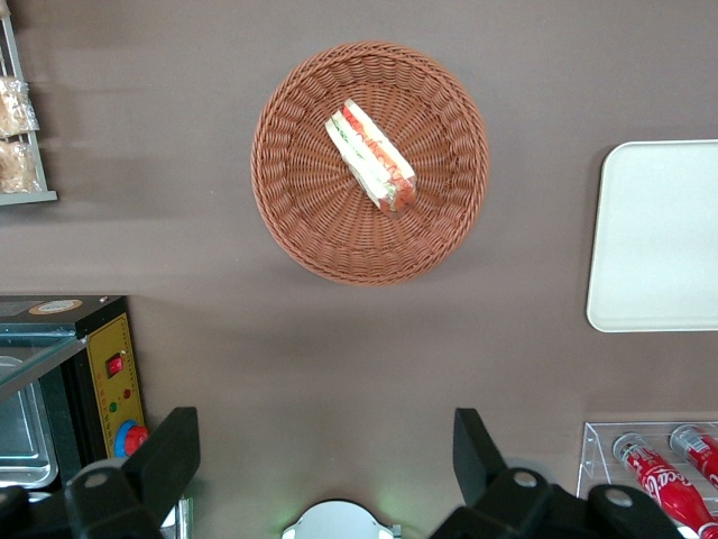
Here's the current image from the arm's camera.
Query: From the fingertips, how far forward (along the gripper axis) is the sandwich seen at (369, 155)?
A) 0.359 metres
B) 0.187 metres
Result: A
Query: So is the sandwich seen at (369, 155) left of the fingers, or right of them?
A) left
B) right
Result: B
